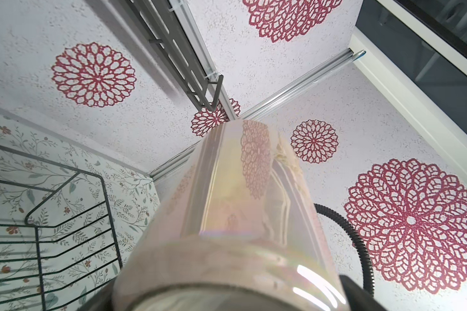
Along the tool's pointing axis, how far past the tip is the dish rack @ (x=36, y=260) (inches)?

7.2 inches ahead.

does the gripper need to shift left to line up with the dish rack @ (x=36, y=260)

yes

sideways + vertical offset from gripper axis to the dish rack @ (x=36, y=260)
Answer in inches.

The gripper should go 12.7 inches to the left and 7.9 inches down.

